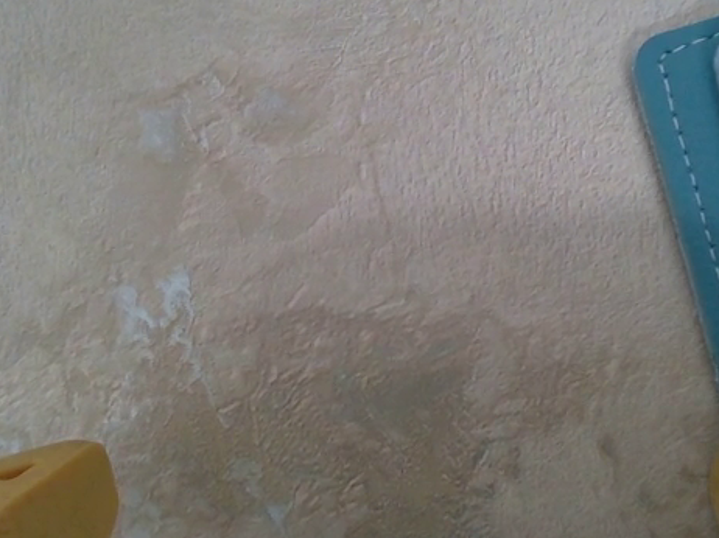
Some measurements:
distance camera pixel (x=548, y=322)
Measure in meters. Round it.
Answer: 0.10 meters
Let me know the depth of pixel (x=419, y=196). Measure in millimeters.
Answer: 98 millimeters
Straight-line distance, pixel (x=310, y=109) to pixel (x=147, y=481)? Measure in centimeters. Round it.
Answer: 7 centimeters
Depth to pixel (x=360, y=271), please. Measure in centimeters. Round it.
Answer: 10 centimeters
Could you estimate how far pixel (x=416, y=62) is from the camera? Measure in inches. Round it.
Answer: 4 inches
